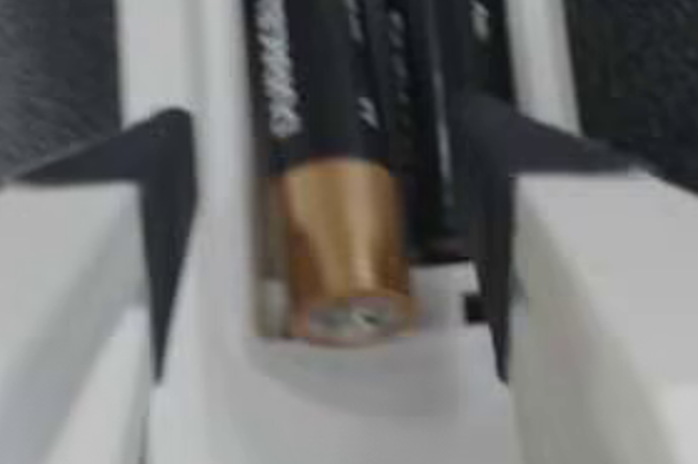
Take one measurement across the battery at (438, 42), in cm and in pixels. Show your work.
True span: about 1.3 cm
Opposite edges: (391, 46), (505, 37)
Apparent span = sqrt((505 - 391)^2 + (46 - 37)^2) = 114 px
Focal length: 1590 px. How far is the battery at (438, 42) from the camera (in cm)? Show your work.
Distance from the camera = focal length * true span / apparent span = 1590 * 1.3 / 114 = 18.1 cm
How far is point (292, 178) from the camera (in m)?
0.171
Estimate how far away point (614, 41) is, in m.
0.202
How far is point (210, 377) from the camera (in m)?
0.181
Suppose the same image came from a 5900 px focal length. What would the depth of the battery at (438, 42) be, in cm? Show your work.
Distance from the camera = focal length * true span / apparent span = 5900 * 1.3 / 114 = 67.3 cm
